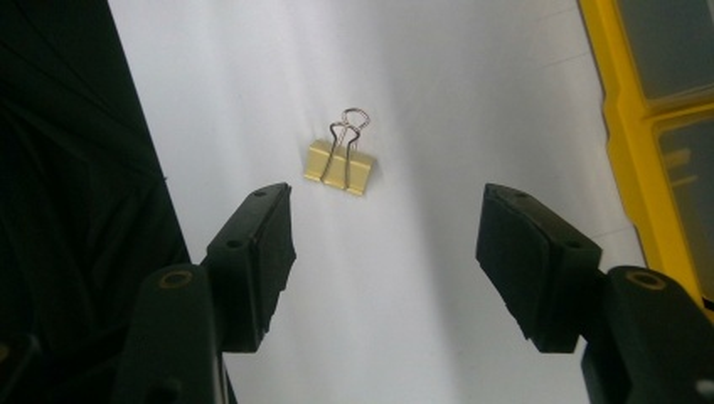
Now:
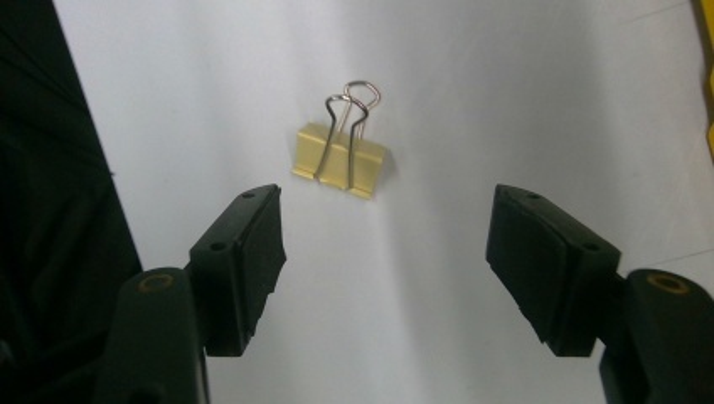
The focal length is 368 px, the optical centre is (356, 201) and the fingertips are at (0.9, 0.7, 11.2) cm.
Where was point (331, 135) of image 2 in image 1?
[333, 149]
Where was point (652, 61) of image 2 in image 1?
[566, 94]
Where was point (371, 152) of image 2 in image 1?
[362, 161]
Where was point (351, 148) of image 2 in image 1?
[347, 159]
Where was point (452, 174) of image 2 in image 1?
[424, 177]
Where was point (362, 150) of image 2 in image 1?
[356, 160]
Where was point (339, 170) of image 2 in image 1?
[339, 175]
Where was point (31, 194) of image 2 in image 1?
[93, 195]
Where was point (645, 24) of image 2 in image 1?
[560, 68]
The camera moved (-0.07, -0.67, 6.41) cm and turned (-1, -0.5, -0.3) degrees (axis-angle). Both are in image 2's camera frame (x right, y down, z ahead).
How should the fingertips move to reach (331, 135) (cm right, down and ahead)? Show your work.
Same point in image 1: (333, 149)
Lens distortion: small
Corrected for the turn = (333, 149) rotated by (1, 0.5, 0.3) degrees = (336, 142)
Shift in y = 142 − 135 = 7 px, too small to triangulate
Depth ≈ 17.7 cm
Right of the camera = (x − centre x) × depth ÷ focal length = (331 − 356) × 17.7 ÷ 368 = -1.2 cm
Down from the camera = (y − centre y) × depth ÷ focal length = (135 − 201) × 17.7 ÷ 368 = -3.2 cm
Offset = (right, down, depth) − fingertips = (-1.2, -3.2, 17.7) − (0.9, 0.7, 11.2) = (-2.1, -3.9, 6.5) cm
Between the fingers? no
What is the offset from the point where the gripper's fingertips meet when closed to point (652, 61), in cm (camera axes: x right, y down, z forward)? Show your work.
Same point in image 1: (566, 94)
Lens distortion: small
Corrected for the turn = (566, 94) rotated by (1, 0.5, 0.3) degrees = (572, 88)
Shift in x = 572 − 652 = -80 px
Pixels from centre = 572 − 356 = 216 px
Depth = (focal length × move right − pixels from centre × move ahead) ÷ shift = (368 × (-0.07) − 216 × 6.41) ÷ (-80) = (-25.76 − 1384.56) ÷ (-80) = -1410.32 ÷ (-80) = 17.6 cm
Right of the camera ≈ 14.4 cm
Down from the camera ≈ -6.8 cm
Offset = (right, down, depth) − fingertips = (14.4, -6.8, 17.6) − (0.9, 0.7, 11.2) = (13.5, -7.5, 6.4) cm
Between the fingers? no
